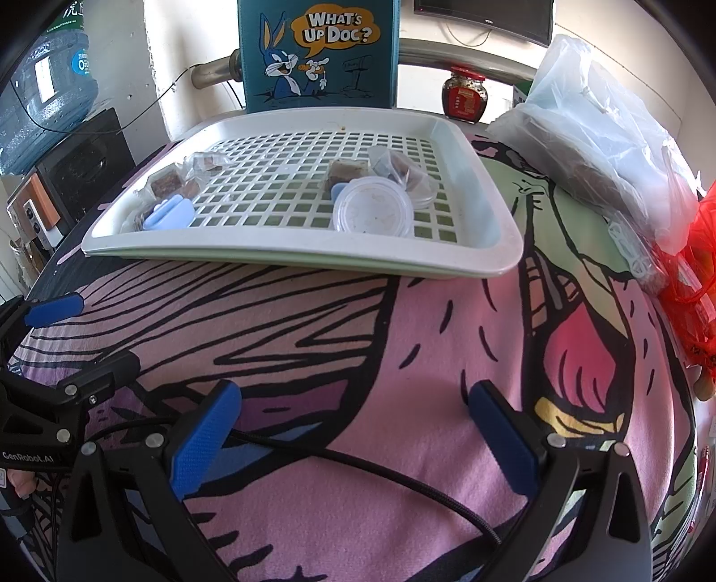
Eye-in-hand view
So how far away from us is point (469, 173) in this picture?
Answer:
174 mm
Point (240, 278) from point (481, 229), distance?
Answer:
146 mm
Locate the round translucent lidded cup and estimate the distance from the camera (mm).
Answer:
(374, 213), 138 mm
